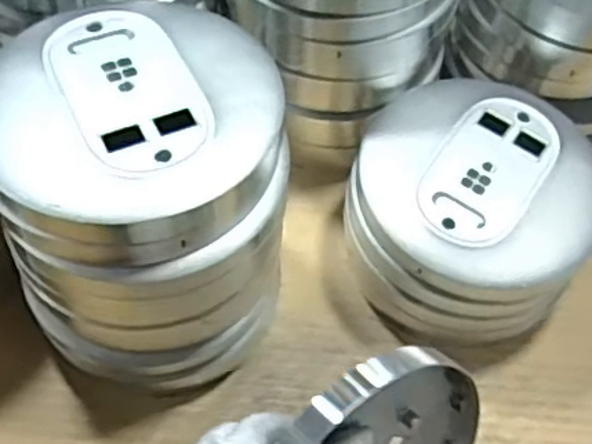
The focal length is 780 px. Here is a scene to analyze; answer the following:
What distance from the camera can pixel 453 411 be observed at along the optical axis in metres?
0.390

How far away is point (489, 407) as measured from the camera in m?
0.437

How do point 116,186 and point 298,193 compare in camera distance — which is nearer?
point 116,186

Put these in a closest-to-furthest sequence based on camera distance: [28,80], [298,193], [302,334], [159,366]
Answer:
[28,80] → [159,366] → [302,334] → [298,193]

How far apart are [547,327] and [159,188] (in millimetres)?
260

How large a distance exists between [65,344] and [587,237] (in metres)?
0.274

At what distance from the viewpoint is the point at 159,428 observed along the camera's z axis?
1.378 feet

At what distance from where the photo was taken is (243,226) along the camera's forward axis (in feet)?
1.150

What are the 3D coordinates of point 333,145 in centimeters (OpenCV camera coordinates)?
(2.4, -4.9, 50.0)

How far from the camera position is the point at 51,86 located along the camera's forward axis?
0.339m

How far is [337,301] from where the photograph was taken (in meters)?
0.461

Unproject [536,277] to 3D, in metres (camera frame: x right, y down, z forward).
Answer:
(0.120, 0.028, 0.385)

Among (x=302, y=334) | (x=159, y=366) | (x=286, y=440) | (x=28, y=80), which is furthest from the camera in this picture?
(x=302, y=334)

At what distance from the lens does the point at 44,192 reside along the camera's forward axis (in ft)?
1.015

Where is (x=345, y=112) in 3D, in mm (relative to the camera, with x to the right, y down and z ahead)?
(31, -68, 480)

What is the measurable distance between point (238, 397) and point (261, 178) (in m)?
0.139

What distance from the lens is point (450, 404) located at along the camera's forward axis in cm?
38.3

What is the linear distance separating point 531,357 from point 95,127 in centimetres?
27.8

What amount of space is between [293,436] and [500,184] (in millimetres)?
181

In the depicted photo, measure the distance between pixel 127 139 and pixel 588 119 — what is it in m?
0.326

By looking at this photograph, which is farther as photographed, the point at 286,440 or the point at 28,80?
the point at 28,80

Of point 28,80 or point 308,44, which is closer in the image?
point 28,80

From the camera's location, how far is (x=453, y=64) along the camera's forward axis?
514mm
